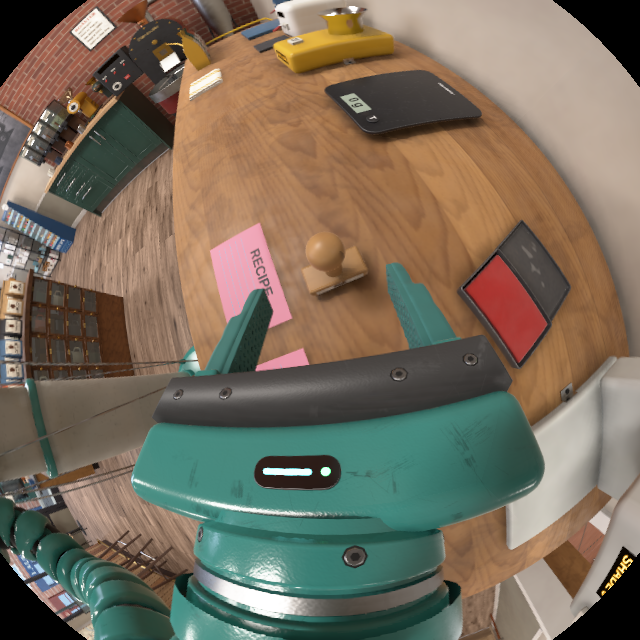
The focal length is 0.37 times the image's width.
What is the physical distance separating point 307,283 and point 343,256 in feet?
0.202

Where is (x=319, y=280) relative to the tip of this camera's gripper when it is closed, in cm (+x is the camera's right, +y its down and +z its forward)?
(-0.4, -1.8, 7.8)

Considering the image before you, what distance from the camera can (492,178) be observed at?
0.218 metres

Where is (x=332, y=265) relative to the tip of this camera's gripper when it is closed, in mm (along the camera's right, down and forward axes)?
(6, -21, 27)

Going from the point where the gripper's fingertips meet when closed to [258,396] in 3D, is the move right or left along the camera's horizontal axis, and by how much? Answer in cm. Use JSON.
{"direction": "left", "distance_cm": 2.1}

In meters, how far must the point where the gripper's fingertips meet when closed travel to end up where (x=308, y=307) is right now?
0.097

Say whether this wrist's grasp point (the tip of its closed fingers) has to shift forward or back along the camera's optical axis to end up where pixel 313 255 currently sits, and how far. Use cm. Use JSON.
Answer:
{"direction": "forward", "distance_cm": 2.3}

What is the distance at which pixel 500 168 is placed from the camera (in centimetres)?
21.6

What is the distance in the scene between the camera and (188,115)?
36.0 cm

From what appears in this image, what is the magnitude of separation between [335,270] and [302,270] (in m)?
0.038

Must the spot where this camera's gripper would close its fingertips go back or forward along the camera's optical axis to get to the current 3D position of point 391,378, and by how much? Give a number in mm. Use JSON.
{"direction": "back", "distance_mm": 93}

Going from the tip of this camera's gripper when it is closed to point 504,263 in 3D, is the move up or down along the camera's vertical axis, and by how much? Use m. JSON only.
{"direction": "up", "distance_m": 0.040}

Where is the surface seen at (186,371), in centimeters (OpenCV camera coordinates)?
(-66.5, 25.6, 104.1)

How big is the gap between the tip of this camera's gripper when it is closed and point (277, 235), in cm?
14.7

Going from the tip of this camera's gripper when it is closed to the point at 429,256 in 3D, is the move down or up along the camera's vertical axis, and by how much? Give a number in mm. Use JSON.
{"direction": "up", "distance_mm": 47}

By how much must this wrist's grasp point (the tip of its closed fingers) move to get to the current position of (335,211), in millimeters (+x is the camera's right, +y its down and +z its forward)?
(14, -104, 101)

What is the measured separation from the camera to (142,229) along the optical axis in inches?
61.87

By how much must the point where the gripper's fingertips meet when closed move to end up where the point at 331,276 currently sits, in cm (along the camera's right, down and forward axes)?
(0.7, -2.2, 7.4)

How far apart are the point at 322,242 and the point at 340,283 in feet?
0.221

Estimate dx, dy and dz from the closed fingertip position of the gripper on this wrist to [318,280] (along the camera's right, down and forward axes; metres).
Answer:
(-0.005, -0.018, 0.078)
